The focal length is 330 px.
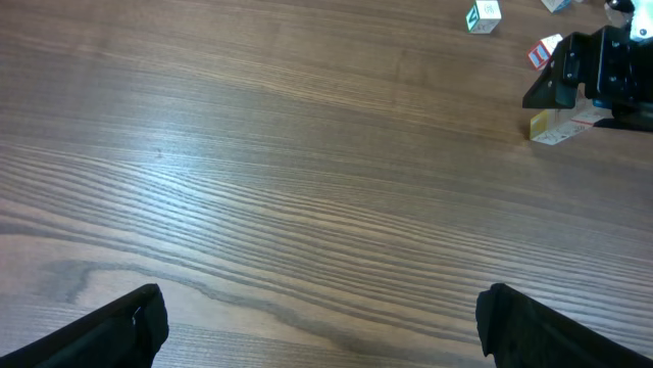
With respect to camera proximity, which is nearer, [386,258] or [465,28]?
[386,258]

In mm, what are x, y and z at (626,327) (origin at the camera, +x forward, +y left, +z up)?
(367, -334, -159)

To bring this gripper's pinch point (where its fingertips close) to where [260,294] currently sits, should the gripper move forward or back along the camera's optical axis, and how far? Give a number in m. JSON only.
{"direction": "forward", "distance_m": 0.248}

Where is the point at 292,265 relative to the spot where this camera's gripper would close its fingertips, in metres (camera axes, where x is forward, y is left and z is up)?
(0.259, 0.037, -0.052)

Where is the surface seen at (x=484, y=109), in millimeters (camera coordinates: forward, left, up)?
(425, -202, 96)

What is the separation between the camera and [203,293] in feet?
1.111

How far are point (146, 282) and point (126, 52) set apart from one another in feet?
0.909

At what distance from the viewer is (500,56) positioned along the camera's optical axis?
1.474 ft

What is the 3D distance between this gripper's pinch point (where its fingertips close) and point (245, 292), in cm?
27.3

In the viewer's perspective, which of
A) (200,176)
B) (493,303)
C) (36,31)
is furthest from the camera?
(36,31)

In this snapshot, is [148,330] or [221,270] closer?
[148,330]

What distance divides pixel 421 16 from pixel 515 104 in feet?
0.571

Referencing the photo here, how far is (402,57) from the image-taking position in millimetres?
435

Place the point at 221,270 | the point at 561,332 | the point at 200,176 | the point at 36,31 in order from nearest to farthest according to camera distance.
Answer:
the point at 561,332 → the point at 221,270 → the point at 200,176 → the point at 36,31

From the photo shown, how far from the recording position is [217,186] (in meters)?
0.369

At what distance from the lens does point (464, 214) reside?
1.265 feet

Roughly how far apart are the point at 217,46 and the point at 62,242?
28.1 centimetres

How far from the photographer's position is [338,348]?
33.6 cm

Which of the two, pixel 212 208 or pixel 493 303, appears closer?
pixel 493 303

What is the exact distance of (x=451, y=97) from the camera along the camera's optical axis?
16.74 inches

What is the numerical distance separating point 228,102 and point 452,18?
0.329 meters

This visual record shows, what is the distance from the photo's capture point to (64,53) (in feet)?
1.299

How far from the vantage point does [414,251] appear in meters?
0.369

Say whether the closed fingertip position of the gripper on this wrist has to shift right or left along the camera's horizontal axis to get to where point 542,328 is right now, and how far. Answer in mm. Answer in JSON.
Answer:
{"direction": "right", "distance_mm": 49}

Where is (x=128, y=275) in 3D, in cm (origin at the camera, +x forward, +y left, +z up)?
(33.7, 20.5, -9.3)

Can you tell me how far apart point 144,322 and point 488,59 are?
0.493 meters

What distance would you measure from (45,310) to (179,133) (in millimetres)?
219
